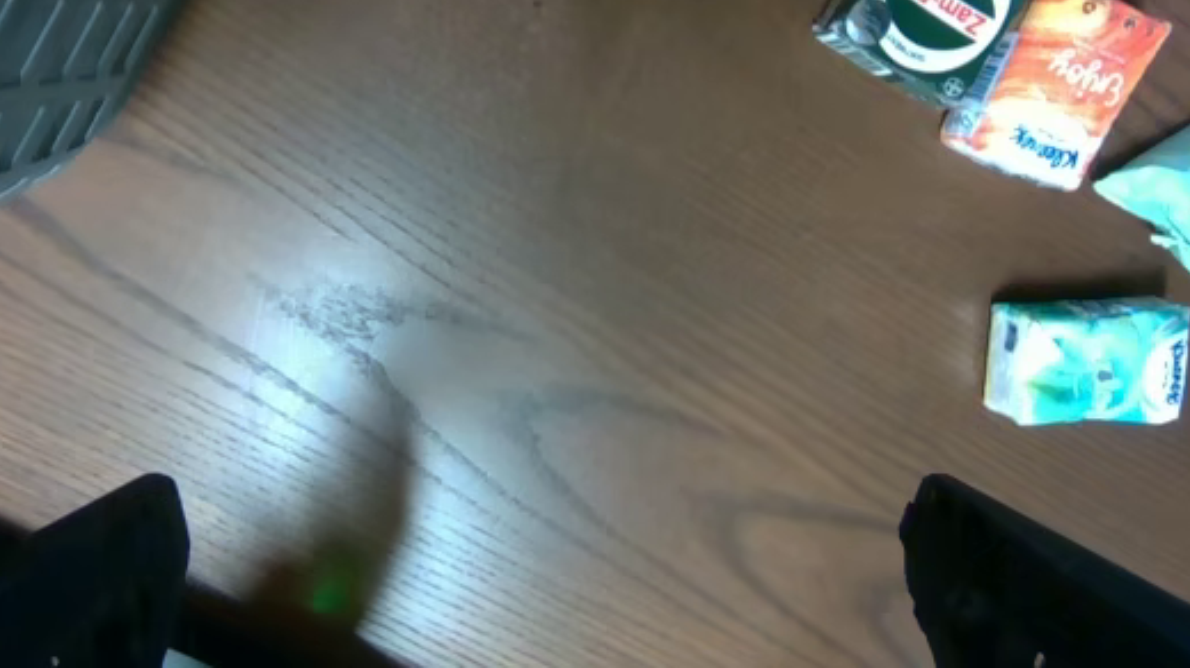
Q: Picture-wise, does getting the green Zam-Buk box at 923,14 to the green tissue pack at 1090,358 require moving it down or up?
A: down
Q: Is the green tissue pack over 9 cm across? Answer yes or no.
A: No.
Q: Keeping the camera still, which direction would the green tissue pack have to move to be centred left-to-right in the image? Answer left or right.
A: left
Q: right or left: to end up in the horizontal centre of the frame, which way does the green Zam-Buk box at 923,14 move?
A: left
